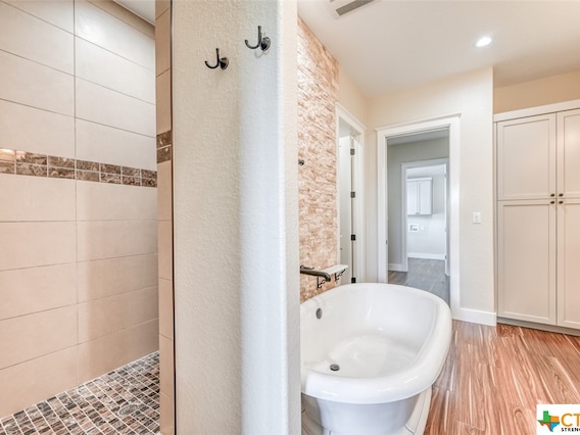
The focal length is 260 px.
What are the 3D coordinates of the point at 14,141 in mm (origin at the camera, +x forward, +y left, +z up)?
(1560, 1581, 438)

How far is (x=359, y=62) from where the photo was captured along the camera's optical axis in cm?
263

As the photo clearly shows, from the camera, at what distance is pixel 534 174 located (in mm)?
2512

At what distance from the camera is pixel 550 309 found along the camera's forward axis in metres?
2.43

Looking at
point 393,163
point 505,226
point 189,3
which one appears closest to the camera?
point 189,3

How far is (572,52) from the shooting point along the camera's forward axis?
2357 mm

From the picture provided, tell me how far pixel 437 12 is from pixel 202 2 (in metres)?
1.94

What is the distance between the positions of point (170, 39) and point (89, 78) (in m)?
1.18

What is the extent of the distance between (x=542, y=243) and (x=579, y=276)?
1.27ft

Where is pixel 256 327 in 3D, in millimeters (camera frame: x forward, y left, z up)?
(781, 97, -329)

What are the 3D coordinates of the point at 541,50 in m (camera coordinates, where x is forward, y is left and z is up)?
(2.34, -2.37, 1.57)

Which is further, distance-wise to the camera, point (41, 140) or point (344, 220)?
point (344, 220)

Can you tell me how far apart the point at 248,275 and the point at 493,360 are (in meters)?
2.33

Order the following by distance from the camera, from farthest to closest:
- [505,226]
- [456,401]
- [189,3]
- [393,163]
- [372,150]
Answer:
[393,163] → [372,150] → [505,226] → [456,401] → [189,3]

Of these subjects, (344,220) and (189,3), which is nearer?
(189,3)

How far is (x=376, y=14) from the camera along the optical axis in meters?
1.99

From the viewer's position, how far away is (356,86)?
3.06m

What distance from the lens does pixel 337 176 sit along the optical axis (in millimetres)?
2580

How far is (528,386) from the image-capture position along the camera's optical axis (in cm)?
167

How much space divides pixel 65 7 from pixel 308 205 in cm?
209

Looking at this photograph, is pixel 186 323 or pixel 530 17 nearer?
pixel 186 323

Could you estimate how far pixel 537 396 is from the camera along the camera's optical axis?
158cm

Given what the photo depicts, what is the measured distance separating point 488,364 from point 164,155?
104 inches
